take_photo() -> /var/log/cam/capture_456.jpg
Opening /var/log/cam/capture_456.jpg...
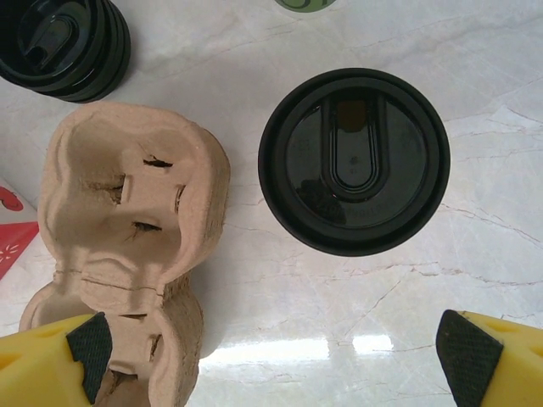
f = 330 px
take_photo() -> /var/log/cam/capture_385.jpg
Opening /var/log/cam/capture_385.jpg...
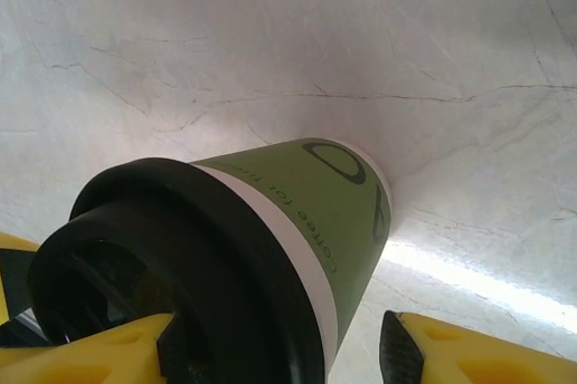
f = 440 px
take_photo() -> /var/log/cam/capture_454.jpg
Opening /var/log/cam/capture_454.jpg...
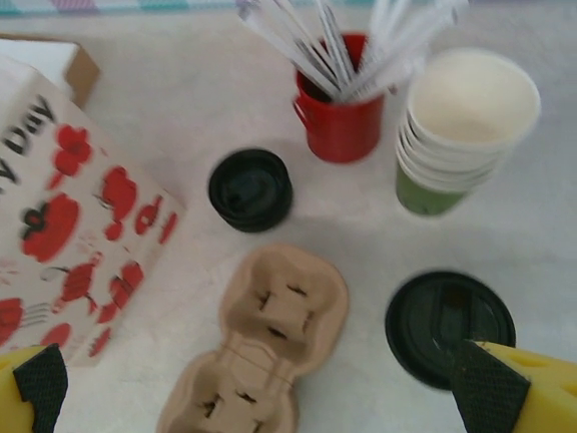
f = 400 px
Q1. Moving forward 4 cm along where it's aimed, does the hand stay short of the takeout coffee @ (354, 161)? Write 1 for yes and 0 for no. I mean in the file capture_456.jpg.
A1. 1

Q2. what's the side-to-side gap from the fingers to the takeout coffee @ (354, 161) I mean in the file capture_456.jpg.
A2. That's 3.7 cm to the right.

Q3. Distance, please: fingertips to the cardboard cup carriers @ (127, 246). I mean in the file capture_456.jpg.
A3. roughly 14.5 cm

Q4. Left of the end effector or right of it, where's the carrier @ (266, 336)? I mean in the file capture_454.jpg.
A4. Right, no doubt.

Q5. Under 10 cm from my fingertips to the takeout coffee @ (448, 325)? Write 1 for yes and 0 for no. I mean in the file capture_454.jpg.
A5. 0

